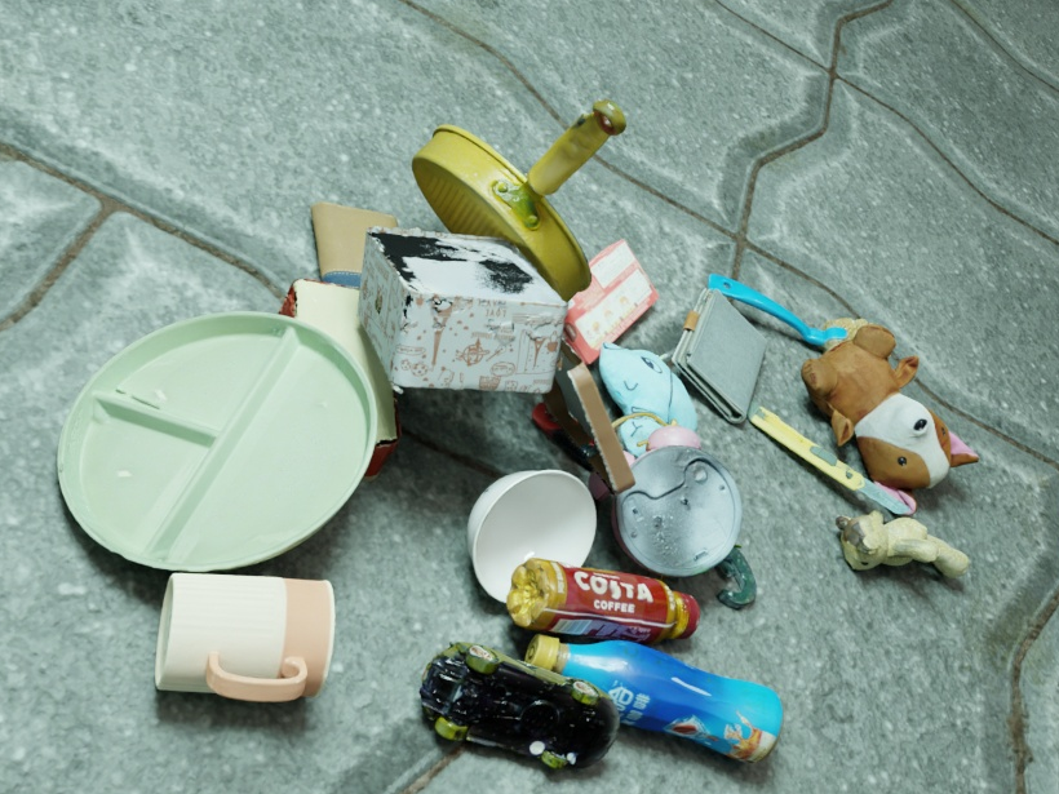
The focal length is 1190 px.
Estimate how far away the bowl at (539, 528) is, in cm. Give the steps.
Edge pixels: (505, 475), (504, 602)
True size ≈ 10.6 cm
Size in pixels = sqrt((505 - 504)^2 + (602 - 475)^2) = 127 px
Depth = focal length * true size / size in pixels = 1190 * 10.6 / 127 = 99.3 cm
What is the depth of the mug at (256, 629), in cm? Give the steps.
Edge pixels: (158, 637), (334, 637)
True size ≈ 12.1 cm
Size in pixels = 334 - 158 = 176 px
Depth = focal length * true size / size in pixels = 1190 * 12.1 / 176 = 81.8 cm
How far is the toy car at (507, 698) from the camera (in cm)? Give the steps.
Edge pixels: (421, 680), (615, 736)
True size ≈ 15.4 cm
Size in pixels = sqrt((615 - 421)^2 + (736 - 680)^2) = 202 px
Depth = focal length * true size / size in pixels = 1190 * 15.4 / 202 = 90.7 cm
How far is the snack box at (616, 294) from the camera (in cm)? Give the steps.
Edge pixels: (564, 341), (641, 265)
True size ≈ 11.1 cm
Size in pixels = sqrt((641 - 564)^2 + (341 - 265)^2) = 108 px
Depth = focal length * true size / size in pixels = 1190 * 11.1 / 108 = 122.3 cm
